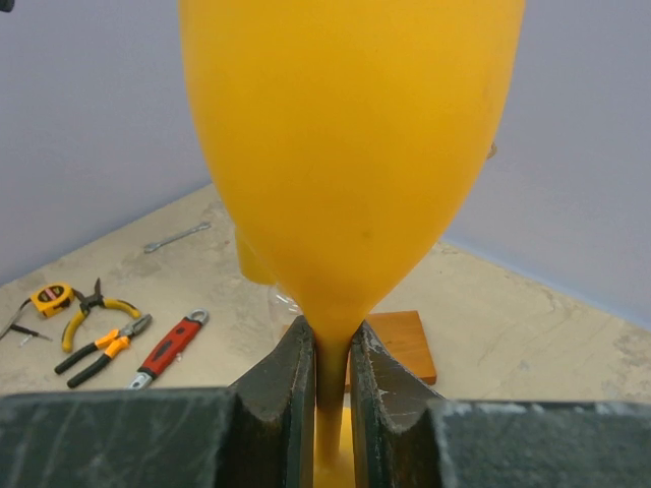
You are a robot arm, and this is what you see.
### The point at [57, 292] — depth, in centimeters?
74.5 centimeters

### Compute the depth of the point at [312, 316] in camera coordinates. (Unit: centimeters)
11.6 centimeters

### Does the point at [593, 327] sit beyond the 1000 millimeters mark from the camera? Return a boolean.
false

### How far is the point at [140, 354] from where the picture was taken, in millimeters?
651 millimeters

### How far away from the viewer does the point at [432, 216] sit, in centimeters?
9.7 centimeters

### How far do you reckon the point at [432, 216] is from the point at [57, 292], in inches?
31.7 inches

